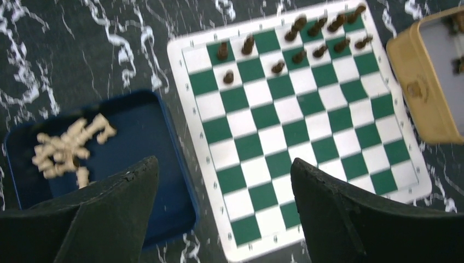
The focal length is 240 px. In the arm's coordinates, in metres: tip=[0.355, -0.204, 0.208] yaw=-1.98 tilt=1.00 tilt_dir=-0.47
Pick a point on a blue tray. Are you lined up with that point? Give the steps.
Blue tray: pixel (135, 112)
Spot straight below the gripper: (213, 162)
Error right in the image ~ -0.111 m
Error up in the image ~ 0.070 m
Image right, in the arm's axes = (cos(yaw), sin(yaw)) = (cos(-1.98), sin(-1.98)) = (-0.398, -0.917)
Image up, in the arm's axes = (-sin(yaw), cos(yaw)) = (0.917, -0.398)
Move = error right * image right + error up * image up = -0.111 * (-0.398, -0.917) + 0.070 * (0.917, -0.398) = (0.108, 0.074) m
New position = tip + move = (0.355, -0.204) + (0.108, 0.074) = (0.463, -0.130) m
Length of the move = sqrt(0.108**2 + 0.074**2) = 0.131 m
Lined up (within 0.02 m)? 0.131 >= 0.02, so no
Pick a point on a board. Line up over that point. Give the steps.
Board: pixel (319, 112)
Spot straight below the gripper: (213, 162)
Error right in the image ~ 0.160 m
Error up in the image ~ 0.076 m
Image right, in the arm's axes = (cos(yaw), sin(yaw)) = (cos(-1.98), sin(-1.98)) = (-0.398, -0.917)
Image up, in the arm's axes = (-sin(yaw), cos(yaw)) = (0.917, -0.398)
Move = error right * image right + error up * image up = 0.160 * (-0.398, -0.917) + 0.076 * (0.917, -0.398) = (0.006, -0.177) m
New position = tip + move = (0.355, -0.204) + (0.006, -0.177) = (0.361, -0.381) m
Length of the move = sqrt(0.006**2 + (-0.177)**2) = 0.177 m
Already lined up (within 0.02 m)? 0.177 >= 0.02, so no
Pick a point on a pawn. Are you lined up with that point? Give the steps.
Pawn: pixel (277, 68)
Spot straight below the gripper: (213, 162)
Error right in the image ~ 0.093 m
Error up in the image ~ 0.138 m
Image right, in the arm's axes = (cos(yaw), sin(yaw)) = (cos(-1.98), sin(-1.98)) = (-0.398, -0.917)
Image up, in the arm's axes = (-sin(yaw), cos(yaw)) = (0.917, -0.398)
Move = error right * image right + error up * image up = 0.093 * (-0.398, -0.917) + 0.138 * (0.917, -0.398) = (0.090, -0.140) m
New position = tip + move = (0.355, -0.204) + (0.090, -0.140) = (0.445, -0.344) m
Length of the move = sqrt(0.090**2 + (-0.140)**2) = 0.166 m
Lined up (within 0.02 m)? 0.166 >= 0.02, so no
